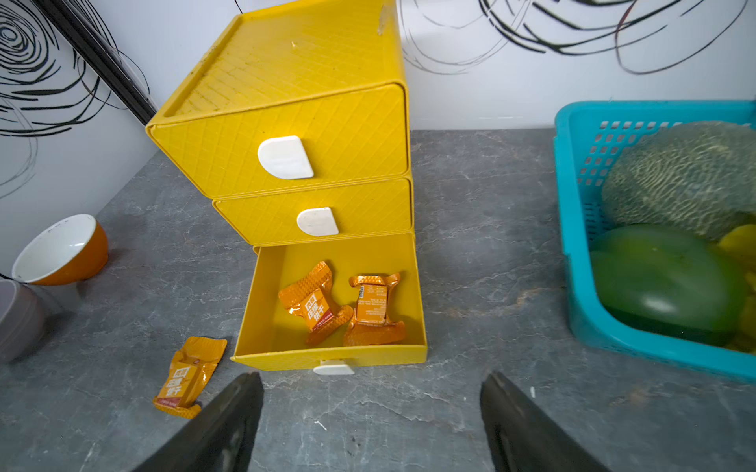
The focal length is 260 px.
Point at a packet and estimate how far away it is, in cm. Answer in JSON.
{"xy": [195, 359], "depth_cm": 31.8}
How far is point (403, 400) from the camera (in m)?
0.263
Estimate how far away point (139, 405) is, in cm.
30.4
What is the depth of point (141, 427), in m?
0.290
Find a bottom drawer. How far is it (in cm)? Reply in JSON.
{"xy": [269, 340], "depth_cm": 31.1}
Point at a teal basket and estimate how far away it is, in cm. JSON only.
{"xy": [597, 126], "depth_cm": 30.2}
